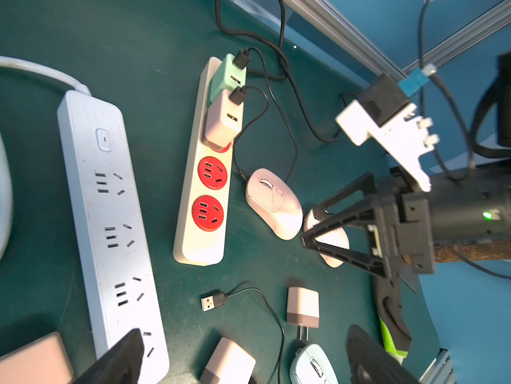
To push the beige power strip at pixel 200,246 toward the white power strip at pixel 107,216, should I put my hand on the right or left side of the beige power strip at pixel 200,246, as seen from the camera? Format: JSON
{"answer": "right"}
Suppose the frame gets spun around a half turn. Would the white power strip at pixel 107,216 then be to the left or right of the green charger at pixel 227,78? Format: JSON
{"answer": "right"}
